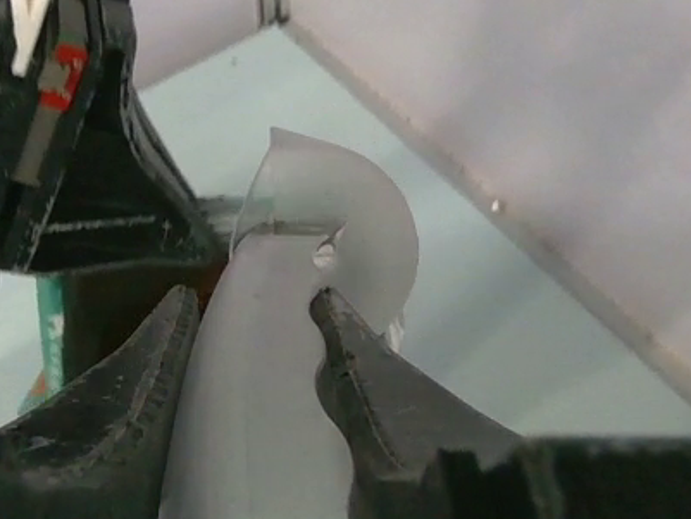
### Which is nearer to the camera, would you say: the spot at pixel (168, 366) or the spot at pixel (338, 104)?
the spot at pixel (168, 366)

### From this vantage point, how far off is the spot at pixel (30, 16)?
17.2 centimeters

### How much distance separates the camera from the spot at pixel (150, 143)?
24.7 centimeters

